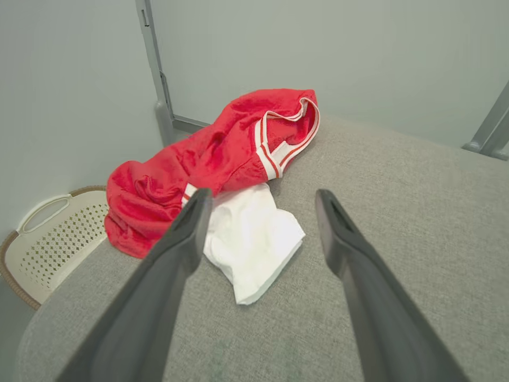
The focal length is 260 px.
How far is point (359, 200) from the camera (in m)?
0.282
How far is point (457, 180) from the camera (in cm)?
31.2
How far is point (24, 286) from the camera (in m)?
0.531
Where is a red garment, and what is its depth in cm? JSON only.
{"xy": [238, 153], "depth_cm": 26.0}
